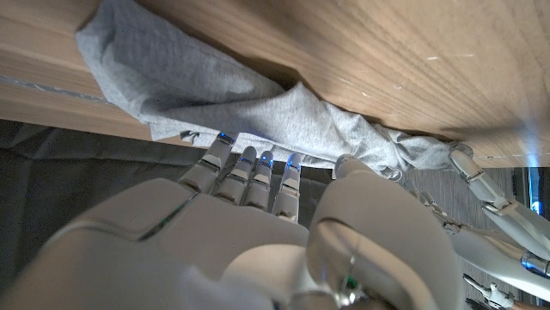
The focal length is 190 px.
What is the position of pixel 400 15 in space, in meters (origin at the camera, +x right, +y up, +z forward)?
(0.058, 0.060, 0.086)

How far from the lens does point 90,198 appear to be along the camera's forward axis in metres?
0.413

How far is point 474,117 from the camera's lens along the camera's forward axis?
7.38 inches

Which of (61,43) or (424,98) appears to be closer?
(61,43)

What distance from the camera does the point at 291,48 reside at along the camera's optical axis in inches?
4.45

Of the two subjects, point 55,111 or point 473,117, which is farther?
point 55,111

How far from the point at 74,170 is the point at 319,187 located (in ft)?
2.351

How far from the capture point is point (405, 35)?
9.6 cm

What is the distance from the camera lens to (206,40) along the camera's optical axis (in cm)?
11.3

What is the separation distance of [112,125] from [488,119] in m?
0.507

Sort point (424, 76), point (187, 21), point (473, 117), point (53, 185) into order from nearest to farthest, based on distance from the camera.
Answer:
point (187, 21), point (424, 76), point (473, 117), point (53, 185)

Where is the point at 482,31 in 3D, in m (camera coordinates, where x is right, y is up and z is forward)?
(0.101, 0.056, 0.091)

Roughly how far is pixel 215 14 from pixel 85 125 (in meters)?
0.387

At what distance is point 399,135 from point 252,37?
0.722ft

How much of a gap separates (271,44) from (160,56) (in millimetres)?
63

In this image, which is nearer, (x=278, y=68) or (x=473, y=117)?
(x=278, y=68)

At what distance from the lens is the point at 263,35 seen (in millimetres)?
105

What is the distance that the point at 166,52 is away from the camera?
0.106 meters

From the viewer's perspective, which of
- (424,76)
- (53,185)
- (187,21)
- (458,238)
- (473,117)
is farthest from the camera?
(53,185)

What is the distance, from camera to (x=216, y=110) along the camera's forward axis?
0.121 m

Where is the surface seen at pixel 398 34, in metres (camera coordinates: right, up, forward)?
(0.064, 0.058, 0.096)

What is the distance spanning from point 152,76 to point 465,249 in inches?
14.83

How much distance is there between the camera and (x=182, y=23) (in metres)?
0.102
